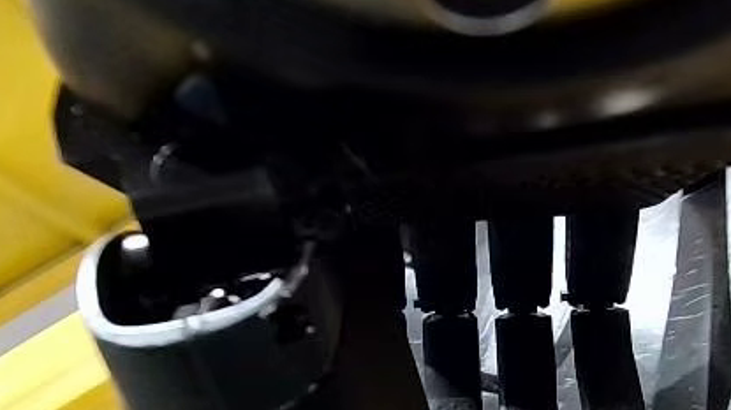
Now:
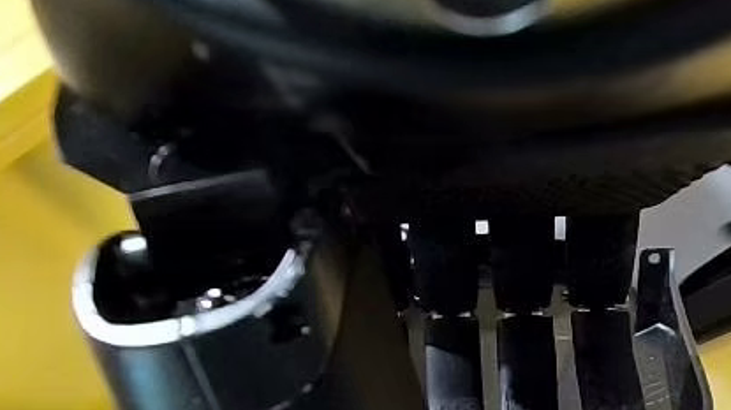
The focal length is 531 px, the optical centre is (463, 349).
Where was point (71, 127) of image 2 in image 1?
on the gripper
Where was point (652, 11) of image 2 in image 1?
on the gripper
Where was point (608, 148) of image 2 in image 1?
on the gripper
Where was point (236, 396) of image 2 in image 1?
on the gripper
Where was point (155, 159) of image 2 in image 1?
on the gripper
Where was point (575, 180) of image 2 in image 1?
on the gripper
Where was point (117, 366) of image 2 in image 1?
on the gripper
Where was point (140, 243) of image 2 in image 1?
on the gripper
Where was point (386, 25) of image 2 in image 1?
on the gripper
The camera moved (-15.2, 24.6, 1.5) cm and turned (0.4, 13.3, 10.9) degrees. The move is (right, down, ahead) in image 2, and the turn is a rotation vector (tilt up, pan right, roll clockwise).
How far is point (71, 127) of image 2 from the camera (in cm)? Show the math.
Match in image 1: it moves with the camera, so can't triangulate
Estimated depth ≈ 5.5 cm
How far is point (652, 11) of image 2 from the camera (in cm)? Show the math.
Match in image 1: it moves with the camera, so can't triangulate
Estimated depth ≈ 4.5 cm
